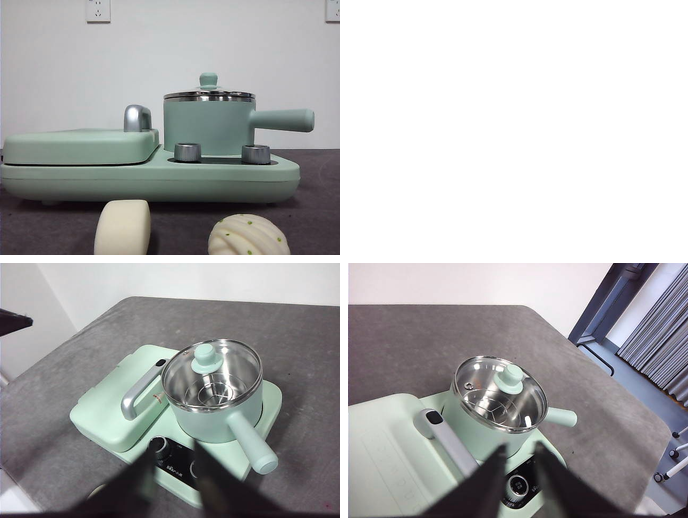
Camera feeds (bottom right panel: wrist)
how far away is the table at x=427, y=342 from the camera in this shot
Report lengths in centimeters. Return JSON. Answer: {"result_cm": 61.0}
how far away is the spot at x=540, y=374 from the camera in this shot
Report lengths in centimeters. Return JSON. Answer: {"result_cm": 73.5}
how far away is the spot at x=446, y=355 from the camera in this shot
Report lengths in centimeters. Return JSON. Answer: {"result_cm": 60.8}
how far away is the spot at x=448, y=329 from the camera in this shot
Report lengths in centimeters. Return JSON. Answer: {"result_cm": 69.1}
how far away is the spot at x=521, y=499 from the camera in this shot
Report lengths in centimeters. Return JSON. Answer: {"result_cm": 36.0}
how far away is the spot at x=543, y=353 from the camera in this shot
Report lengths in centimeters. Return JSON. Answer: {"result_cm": 84.0}
